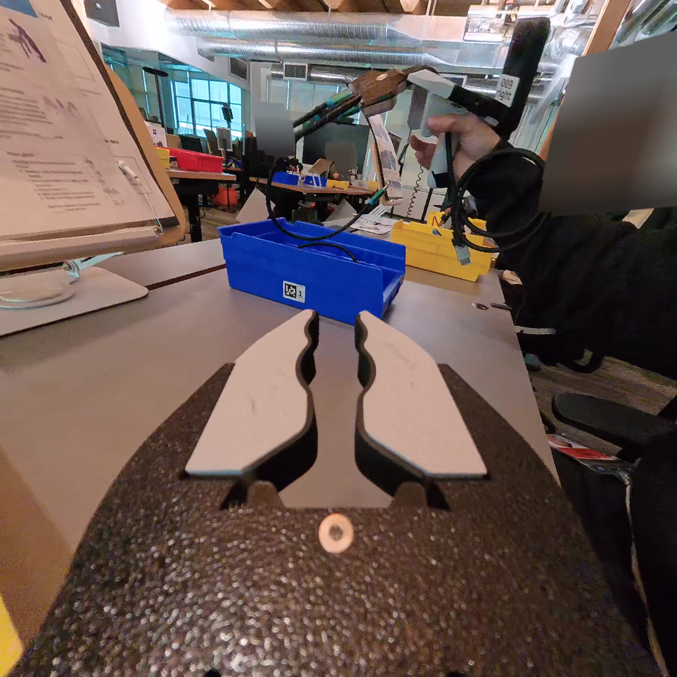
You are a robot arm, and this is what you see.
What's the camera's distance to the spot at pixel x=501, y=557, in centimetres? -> 4.6 centimetres
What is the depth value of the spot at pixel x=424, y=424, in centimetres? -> 7.3 centimetres
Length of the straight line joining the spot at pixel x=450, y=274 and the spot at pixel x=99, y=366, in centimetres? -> 81.8 centimetres
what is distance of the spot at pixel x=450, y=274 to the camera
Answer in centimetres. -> 83.4 centimetres
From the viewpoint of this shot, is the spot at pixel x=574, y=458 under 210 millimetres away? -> no
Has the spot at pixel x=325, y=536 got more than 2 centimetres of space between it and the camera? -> yes
